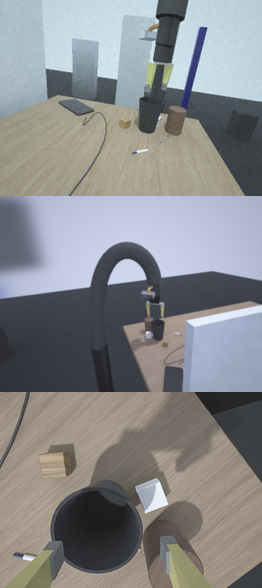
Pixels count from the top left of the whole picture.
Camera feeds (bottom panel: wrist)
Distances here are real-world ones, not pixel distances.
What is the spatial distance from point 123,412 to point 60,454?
90 millimetres

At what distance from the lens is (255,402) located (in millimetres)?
1000

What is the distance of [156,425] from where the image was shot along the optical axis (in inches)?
10.68

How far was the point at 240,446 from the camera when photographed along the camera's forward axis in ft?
3.410

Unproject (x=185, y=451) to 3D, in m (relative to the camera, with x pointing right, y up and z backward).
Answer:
(0.069, 0.048, -0.279)

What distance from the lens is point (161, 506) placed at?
0.262 metres

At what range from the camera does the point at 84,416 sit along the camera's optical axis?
0.877 ft

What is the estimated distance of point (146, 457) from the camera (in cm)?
27.9

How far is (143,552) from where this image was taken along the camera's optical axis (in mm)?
306

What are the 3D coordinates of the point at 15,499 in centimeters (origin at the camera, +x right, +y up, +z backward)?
(-14.6, -1.2, -28.6)

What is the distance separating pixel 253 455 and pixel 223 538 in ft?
2.959

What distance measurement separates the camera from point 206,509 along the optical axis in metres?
0.296
